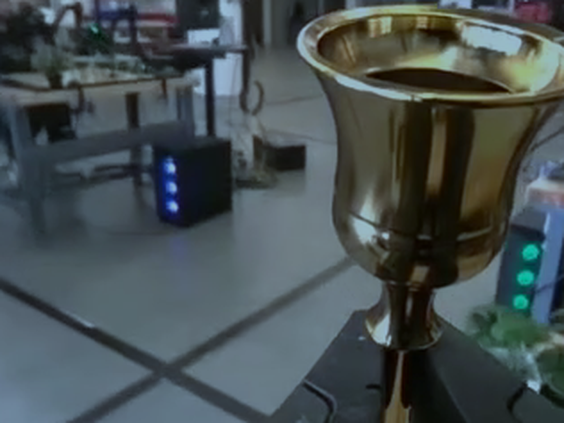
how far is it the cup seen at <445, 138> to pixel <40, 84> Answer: roughly 10.6 ft
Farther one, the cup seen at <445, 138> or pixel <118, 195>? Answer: pixel <118, 195>
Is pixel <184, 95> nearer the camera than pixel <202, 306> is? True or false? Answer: false
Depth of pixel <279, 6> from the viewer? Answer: roughly 17.7 ft
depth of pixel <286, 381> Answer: roughly 7.0 ft
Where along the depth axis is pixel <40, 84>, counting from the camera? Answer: roughly 9.8 ft
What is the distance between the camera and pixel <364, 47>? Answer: roughly 0.3 ft
